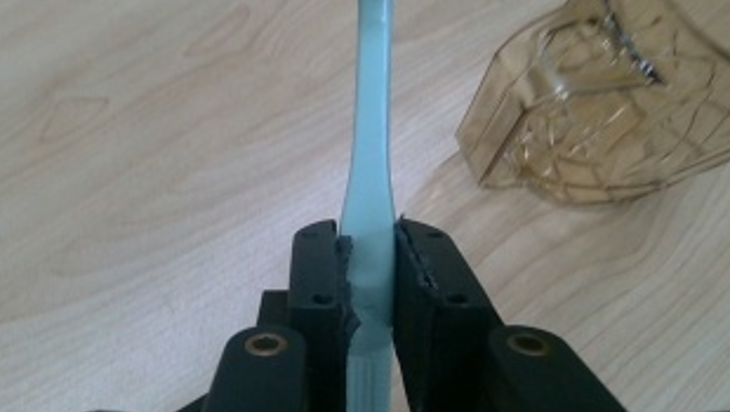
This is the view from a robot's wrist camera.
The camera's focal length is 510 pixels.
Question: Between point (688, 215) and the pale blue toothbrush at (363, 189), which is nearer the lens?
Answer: the pale blue toothbrush at (363, 189)

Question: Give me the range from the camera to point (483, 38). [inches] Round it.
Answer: 10 inches

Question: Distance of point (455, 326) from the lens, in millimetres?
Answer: 78 millimetres

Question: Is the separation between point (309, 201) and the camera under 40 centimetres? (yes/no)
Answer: yes

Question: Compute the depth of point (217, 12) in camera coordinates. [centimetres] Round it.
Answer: 23 centimetres

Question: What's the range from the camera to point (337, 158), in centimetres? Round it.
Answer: 21 centimetres

